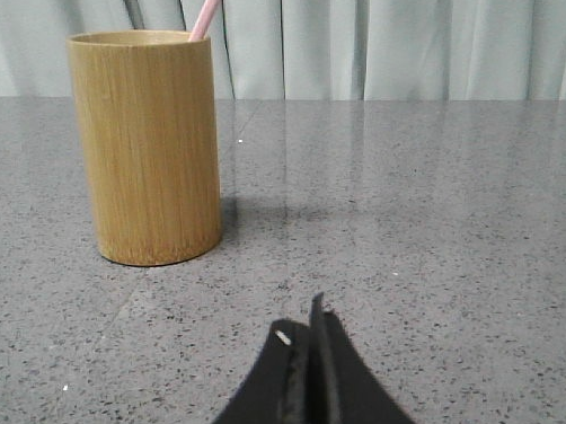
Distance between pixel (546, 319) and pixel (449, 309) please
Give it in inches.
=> Just about 1.9 inches.
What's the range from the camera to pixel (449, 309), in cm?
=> Maybe 29.1 centimeters.
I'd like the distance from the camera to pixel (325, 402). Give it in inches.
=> The camera is 3.2 inches from pixel (325, 402).
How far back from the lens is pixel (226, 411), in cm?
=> 8.0 centimeters or so.
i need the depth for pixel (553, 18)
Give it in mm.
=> Pixel (553, 18) sits about 693 millimeters away.
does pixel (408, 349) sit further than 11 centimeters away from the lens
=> yes
